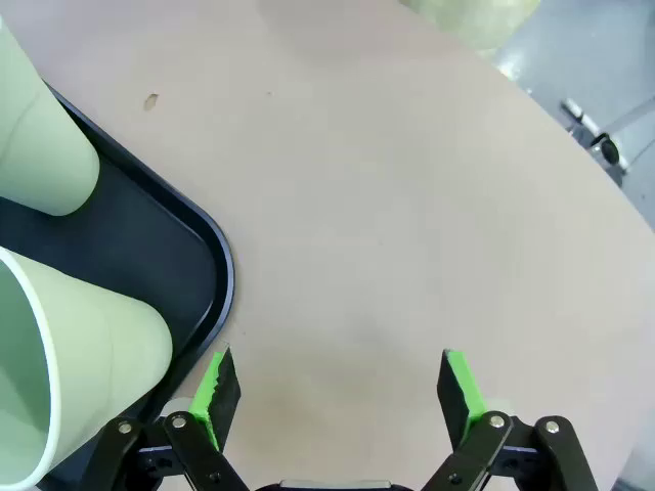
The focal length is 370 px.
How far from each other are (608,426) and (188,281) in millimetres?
405

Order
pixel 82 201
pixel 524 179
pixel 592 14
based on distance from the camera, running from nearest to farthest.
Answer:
pixel 82 201 → pixel 524 179 → pixel 592 14

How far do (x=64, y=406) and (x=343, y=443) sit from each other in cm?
19.9

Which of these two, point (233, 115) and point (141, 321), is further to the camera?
point (233, 115)

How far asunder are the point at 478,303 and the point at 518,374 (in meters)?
0.071

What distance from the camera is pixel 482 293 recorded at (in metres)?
0.268

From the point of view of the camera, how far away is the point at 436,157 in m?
0.280

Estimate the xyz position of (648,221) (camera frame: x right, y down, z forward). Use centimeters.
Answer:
(170.9, -19.9, 145.2)

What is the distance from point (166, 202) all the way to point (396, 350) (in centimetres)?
19.3

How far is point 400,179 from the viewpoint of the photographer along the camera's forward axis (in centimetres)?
27.2

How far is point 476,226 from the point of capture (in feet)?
0.903

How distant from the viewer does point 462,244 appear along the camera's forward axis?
0.890 ft

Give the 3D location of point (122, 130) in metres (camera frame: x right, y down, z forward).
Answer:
(-0.165, -0.102, 0.250)

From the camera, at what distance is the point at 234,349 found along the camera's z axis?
0.239 metres

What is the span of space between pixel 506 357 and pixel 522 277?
0.066m

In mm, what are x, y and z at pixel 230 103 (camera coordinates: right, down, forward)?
(-77, -120, 264)

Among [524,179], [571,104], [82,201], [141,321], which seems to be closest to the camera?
[141,321]

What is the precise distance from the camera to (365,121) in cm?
27.6

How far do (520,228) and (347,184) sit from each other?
15.0 cm

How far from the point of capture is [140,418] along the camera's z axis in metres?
0.217

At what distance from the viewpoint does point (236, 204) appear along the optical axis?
25.3 cm

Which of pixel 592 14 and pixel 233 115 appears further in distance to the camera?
pixel 592 14

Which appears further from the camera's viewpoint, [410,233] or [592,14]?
[592,14]
